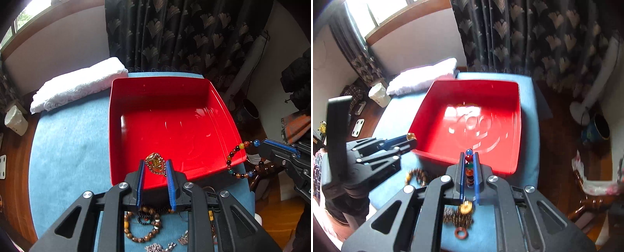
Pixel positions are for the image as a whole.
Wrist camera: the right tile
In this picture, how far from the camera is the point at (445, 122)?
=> Close to 33.7 cm.
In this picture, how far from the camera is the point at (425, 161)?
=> Close to 28.9 cm.
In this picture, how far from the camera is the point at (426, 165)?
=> Close to 28.4 cm.
